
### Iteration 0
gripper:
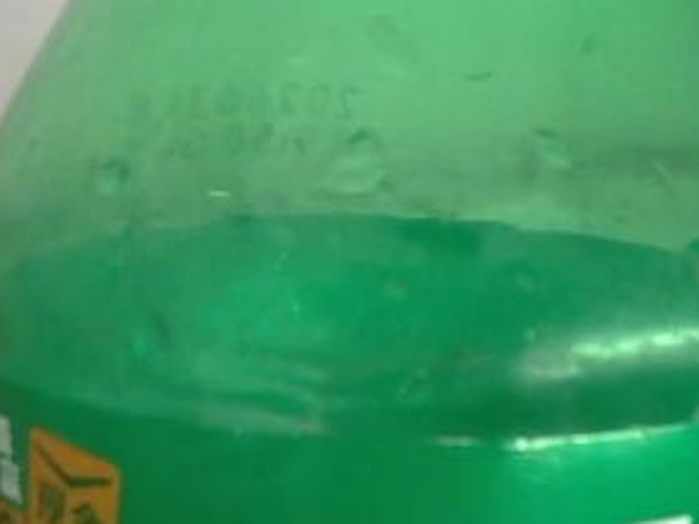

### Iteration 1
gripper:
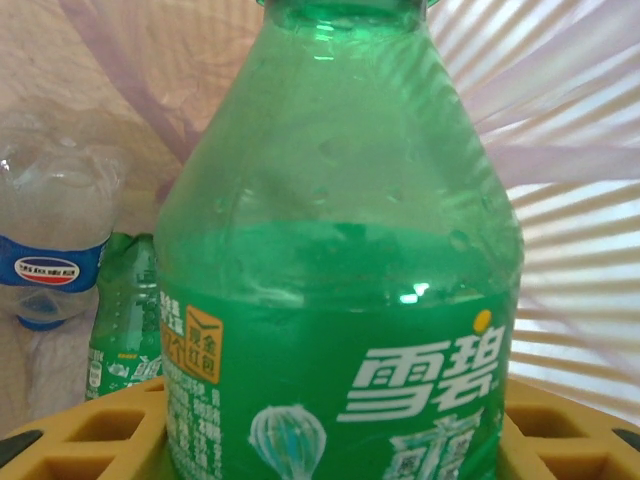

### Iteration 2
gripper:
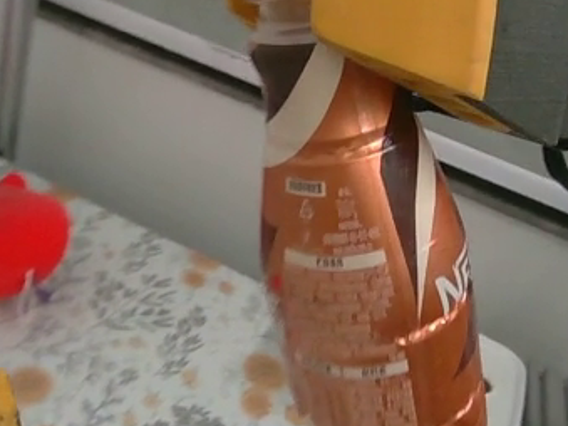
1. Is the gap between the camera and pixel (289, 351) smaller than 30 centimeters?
yes
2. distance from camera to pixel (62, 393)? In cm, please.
Looks like 58.1 centimeters.
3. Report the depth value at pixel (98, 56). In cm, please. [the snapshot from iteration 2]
It's 84.9 centimeters away.
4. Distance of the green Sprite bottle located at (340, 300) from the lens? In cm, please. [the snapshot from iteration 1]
Roughly 4.3 centimeters from the viewpoint.
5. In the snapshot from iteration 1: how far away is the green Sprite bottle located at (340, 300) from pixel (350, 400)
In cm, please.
Somewhere around 1.2 centimeters.
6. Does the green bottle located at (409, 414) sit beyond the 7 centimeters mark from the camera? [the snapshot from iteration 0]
no
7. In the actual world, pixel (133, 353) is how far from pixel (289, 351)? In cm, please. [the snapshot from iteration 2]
Best guess: 48.8 centimeters.
